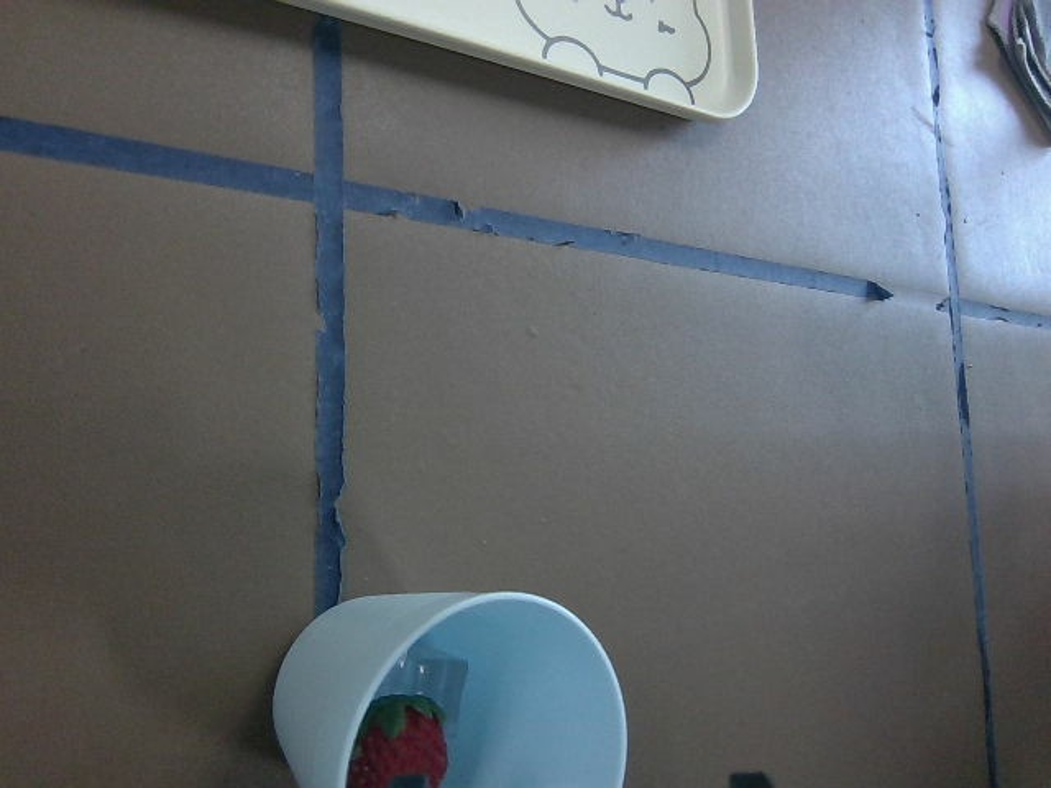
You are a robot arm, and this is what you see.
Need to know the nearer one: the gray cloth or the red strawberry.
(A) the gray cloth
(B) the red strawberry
B
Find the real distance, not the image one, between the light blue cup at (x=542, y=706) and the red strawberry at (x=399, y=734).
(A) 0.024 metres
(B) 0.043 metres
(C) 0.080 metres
B
